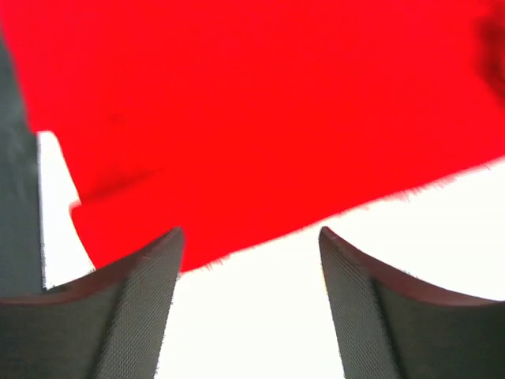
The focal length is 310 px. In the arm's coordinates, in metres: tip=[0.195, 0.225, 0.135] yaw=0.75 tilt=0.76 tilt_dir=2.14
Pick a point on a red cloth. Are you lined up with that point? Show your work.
Red cloth: pixel (237, 122)
Going straight down, the gripper lands at: (228, 197)
Error right in the image ≈ 0.008 m
Error up in the image ≈ 0.063 m
Image right, in the arm's axes = (cos(yaw), sin(yaw)) = (cos(0.75), sin(0.75)) = (0.732, 0.682)
Image up, in the arm's axes = (-sin(yaw), cos(yaw)) = (-0.682, 0.732)
Move = error right · image right + error up · image up = 0.008 · (0.732, 0.682) + 0.063 · (-0.682, 0.732) = (-0.037, 0.052) m
New position = tip + move = (0.195, 0.225) + (-0.037, 0.052) = (0.158, 0.277) m
Distance to move = √((-0.037)² + 0.052²) = 0.064 m
Lined up (within 0.02 m)? 0.064 ≥ 0.02, so no
